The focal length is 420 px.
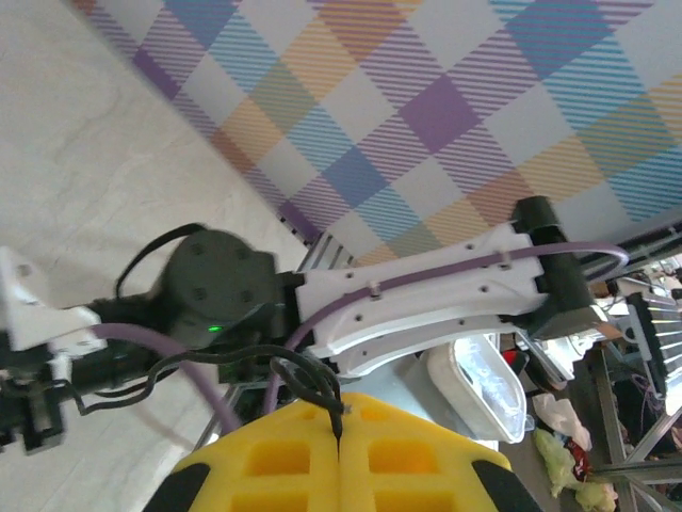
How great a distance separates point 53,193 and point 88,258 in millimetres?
86

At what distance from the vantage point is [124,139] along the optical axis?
57.3 centimetres

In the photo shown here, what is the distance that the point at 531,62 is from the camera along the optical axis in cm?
53.4

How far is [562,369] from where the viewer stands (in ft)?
4.218

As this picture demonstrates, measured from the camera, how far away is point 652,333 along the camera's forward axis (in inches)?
23.19

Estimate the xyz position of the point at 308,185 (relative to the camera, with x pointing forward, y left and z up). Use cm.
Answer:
(75.3, 4.7, 13.0)

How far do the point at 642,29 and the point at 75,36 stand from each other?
0.733 meters

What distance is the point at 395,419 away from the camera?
3.01 inches

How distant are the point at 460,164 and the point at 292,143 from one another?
11.00 inches

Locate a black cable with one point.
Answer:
(337, 414)

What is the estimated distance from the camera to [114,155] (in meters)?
0.552

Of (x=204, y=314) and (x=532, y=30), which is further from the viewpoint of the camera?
(x=532, y=30)

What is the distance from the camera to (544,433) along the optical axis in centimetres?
277.3

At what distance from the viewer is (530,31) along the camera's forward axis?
20.26 inches

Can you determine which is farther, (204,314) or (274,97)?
(274,97)

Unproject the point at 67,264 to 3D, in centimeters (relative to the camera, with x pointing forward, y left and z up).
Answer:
(45.5, 29.3, -0.7)

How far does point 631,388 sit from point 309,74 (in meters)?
3.962

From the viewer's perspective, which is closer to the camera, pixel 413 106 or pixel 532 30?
pixel 532 30
